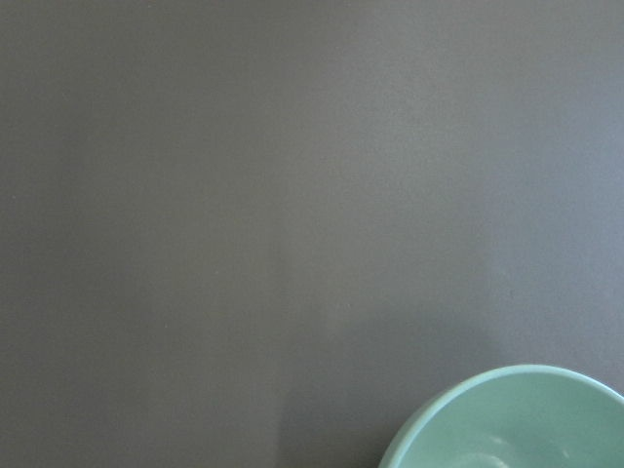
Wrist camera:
| pixel (160,183) distance from lens | 23.1 centimetres. |
| camera depth of pixel (298,292) | 22.7 centimetres. |
| pixel (136,238) depth value | 22.2 centimetres. |
